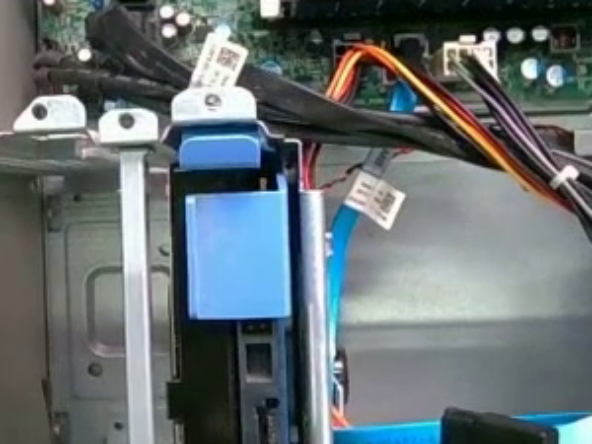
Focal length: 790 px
- foreground pick, the disk at pixel column 233, row 261 vs the surface at column 348, row 129: the disk at pixel column 233, row 261
- sensor-to-surface at column 452, row 18 distance: 0.30 m
- sensor-to-surface at column 249, row 2 distance: 0.30 m
- deeper of the surface at column 162, row 58 and the surface at column 158, row 16: the surface at column 158, row 16
- the surface at column 105, row 192 depth value: 0.31 m
- d(the disk at pixel column 233, row 261, the surface at column 105, row 192): 0.16 m
